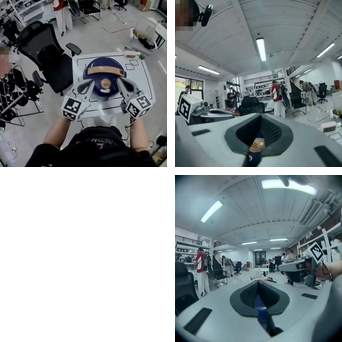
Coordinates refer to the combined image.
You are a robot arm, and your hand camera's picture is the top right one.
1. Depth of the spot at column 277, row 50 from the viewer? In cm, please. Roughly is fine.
Approximately 228 cm
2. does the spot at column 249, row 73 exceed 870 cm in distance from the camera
No
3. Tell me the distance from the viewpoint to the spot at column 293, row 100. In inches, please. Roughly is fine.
Approximately 83 in
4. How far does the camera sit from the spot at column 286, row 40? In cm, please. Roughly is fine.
Approximately 169 cm
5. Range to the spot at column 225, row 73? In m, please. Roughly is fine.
Approximately 3.61 m
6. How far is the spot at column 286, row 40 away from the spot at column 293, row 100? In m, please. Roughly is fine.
Approximately 2.41 m
